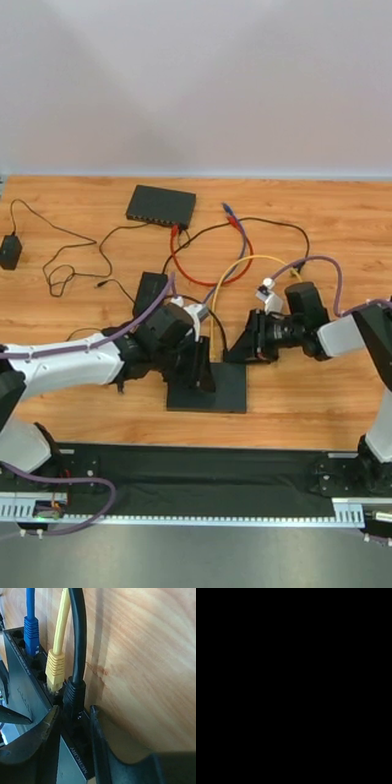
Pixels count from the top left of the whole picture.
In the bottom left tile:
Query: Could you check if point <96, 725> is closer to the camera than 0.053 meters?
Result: No
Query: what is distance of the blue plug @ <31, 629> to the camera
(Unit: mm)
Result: ~175 millimeters
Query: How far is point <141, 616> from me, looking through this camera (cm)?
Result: ~9.1 centimeters
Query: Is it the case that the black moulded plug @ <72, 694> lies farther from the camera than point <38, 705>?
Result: No
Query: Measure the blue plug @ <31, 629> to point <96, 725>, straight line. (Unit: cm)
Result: ~10.4 centimeters
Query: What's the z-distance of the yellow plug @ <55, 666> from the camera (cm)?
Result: ~15.1 centimeters
